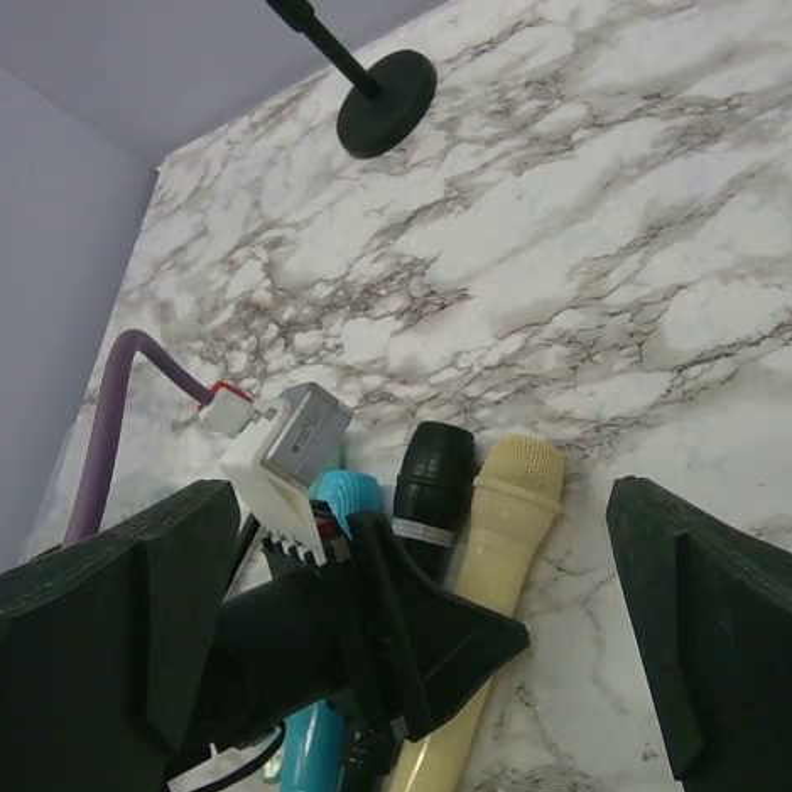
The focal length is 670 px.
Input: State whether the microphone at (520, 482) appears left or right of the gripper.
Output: right
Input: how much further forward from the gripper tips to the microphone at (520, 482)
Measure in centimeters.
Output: 12.3
